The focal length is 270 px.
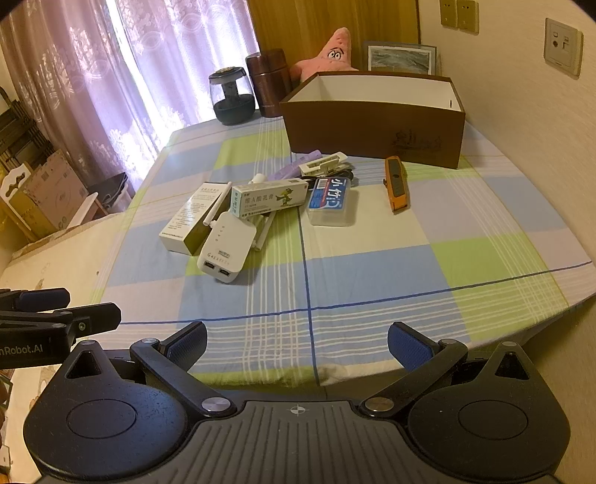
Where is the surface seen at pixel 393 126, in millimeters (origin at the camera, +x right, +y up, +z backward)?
(169, 229, -426)

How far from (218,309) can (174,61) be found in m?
1.637

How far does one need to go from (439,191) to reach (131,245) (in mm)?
556

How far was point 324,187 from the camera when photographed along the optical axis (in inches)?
16.26

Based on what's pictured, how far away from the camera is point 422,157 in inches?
17.76

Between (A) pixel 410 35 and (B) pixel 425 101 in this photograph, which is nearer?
(B) pixel 425 101

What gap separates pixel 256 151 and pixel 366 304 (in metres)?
0.444

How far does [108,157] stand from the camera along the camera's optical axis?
1.607 m

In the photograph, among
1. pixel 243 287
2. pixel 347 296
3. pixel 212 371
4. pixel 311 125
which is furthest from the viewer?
pixel 311 125

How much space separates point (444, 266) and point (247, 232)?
265mm

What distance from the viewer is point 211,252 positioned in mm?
336

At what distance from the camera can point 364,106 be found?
417mm

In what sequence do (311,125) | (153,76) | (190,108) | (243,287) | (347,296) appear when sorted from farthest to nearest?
(190,108) → (153,76) → (311,125) → (243,287) → (347,296)

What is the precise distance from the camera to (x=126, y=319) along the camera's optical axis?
0.353 metres

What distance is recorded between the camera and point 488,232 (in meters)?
0.338

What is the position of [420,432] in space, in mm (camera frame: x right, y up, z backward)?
(26, -36, -45)

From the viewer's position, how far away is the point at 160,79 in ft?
4.239

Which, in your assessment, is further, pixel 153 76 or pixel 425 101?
pixel 153 76

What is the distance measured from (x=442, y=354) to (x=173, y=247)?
0.414 meters

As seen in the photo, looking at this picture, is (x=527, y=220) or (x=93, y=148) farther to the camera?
(x=93, y=148)

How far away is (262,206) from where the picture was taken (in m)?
0.389

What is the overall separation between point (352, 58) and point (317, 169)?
1.705 feet

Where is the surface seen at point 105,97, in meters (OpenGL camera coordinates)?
(-1.231, 1.038, -1.263)
